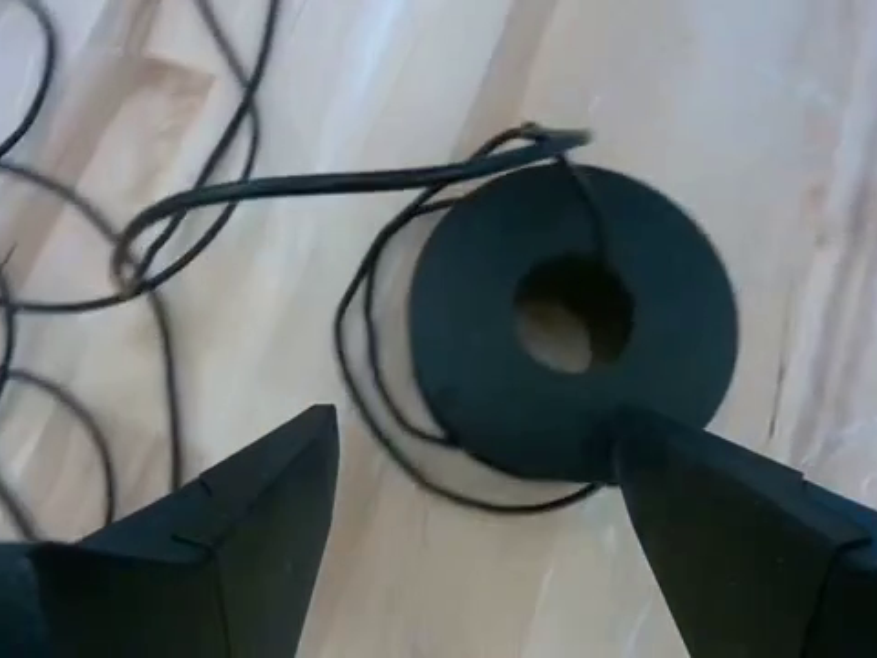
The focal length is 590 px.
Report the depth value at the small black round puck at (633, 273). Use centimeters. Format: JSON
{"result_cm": 12.2}

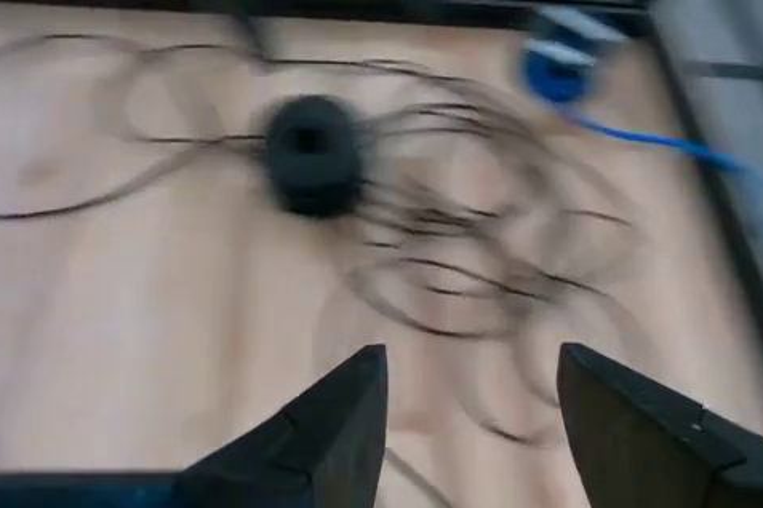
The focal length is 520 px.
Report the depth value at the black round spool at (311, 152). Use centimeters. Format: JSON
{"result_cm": 31.3}

